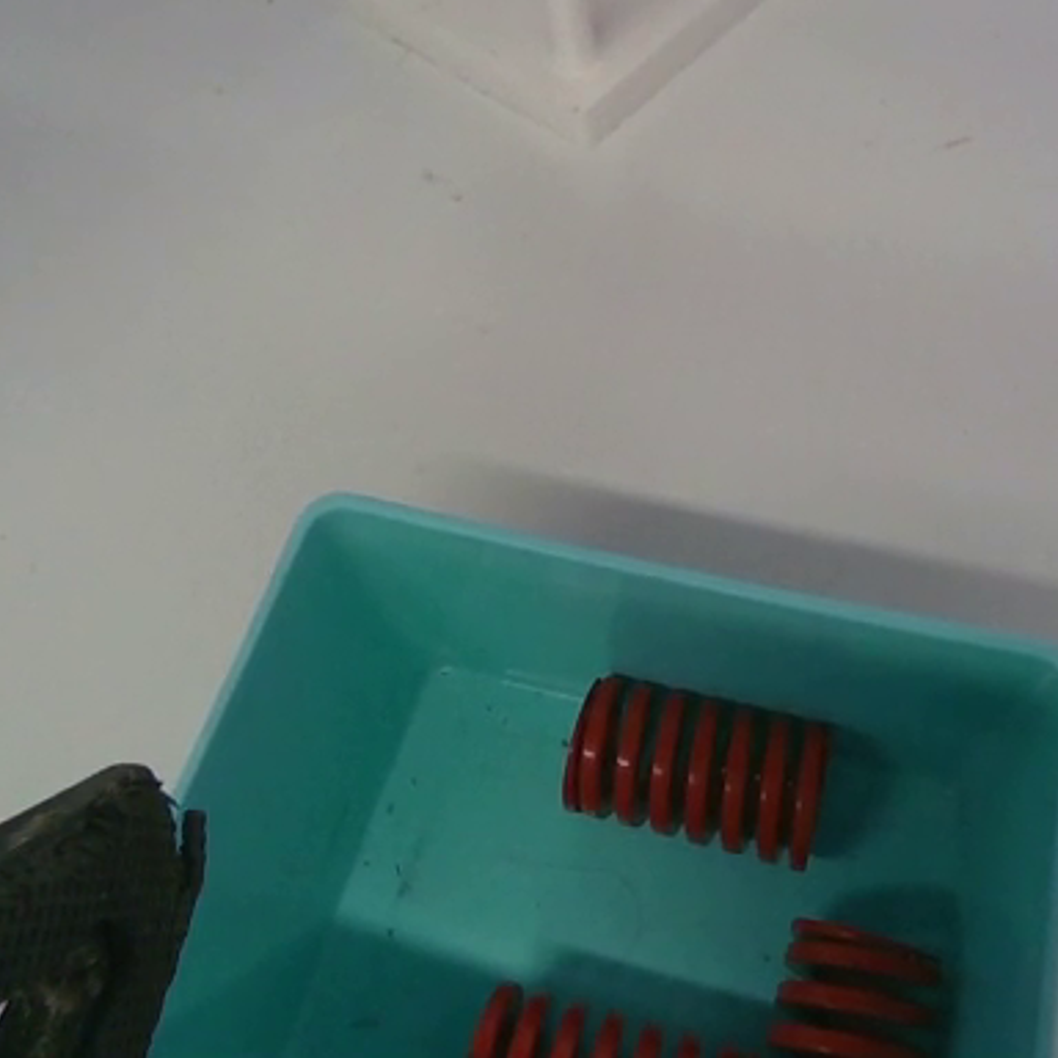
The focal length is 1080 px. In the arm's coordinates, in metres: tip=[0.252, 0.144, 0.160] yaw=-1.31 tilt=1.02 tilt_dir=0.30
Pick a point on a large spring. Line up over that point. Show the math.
Large spring: at (852, 1037)
Going straight down, the gripper lands at: (735, 998)
Offset right in the picture ≈ 0.020 m
Offset up in the picture ≈ -0.010 m
Picture right, in the arm's axes = (cos(yaw), sin(yaw)) = (cos(-1.31), sin(-1.31)) = (0.258, -0.966)
Picture up, in the arm's axes = (-sin(yaw), cos(yaw)) = (0.966, 0.258)
Move = offset right * picture right + offset up * picture up = 0.020 * (0.258, -0.966) + (-0.010) * (0.966, 0.258) = (-0.004, -0.022) m
New position = tip + move = (0.252, 0.144) + (-0.004, -0.022) = (0.248, 0.122) m
Distance to move = sqrt((-0.004)^2 + (-0.022)^2) = 0.022 m
Already lined up (within 0.02 m)? 0.022 >= 0.02, so no
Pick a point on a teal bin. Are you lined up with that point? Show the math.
Teal bin: at (400, 863)
Going straight down, the gripper lands at: (735, 998)
Offset right in the picture ≈ -0.073 m
Offset up in the picture ≈ 0.028 m
Picture right, in the arm's axes = (cos(yaw), sin(yaw)) = (cos(-1.31), sin(-1.31)) = (0.258, -0.966)
Picture up, in the arm's axes = (-sin(yaw), cos(yaw)) = (0.966, 0.258)
Move = offset right * picture right + offset up * picture up = -0.073 * (0.258, -0.966) + 0.028 * (0.966, 0.258) = (0.008, 0.078) m
New position = tip + move = (0.252, 0.144) + (0.008, 0.078) = (0.260, 0.222) m
Distance to move = sqrt(0.008^2 + 0.078^2) = 0.078 m
Lined up (within 0.02 m)? 0.078 >= 0.02, so no
